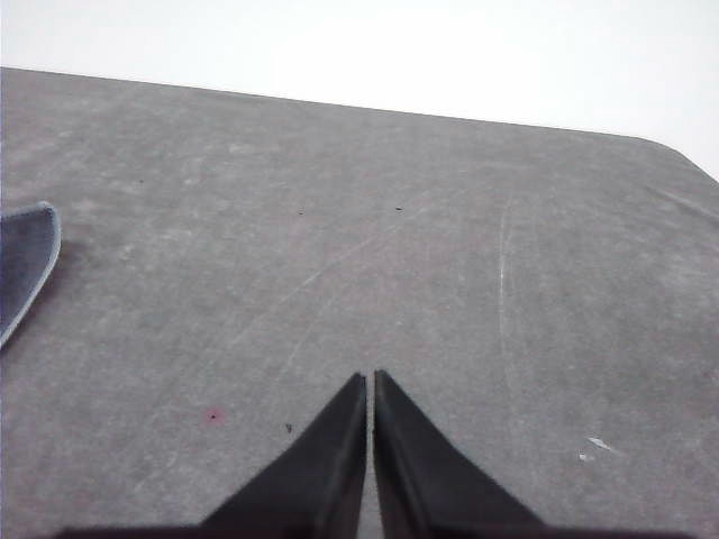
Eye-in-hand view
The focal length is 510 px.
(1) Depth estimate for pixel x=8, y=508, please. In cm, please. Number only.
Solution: 20.1
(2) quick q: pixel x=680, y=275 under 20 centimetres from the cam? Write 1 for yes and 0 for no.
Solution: 0
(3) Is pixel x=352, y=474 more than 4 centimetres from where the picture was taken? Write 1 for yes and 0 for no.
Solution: 1
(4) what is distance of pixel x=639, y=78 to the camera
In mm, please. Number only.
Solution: 655
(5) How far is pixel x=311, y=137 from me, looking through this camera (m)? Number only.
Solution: 0.578
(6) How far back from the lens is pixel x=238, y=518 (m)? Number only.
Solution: 0.068
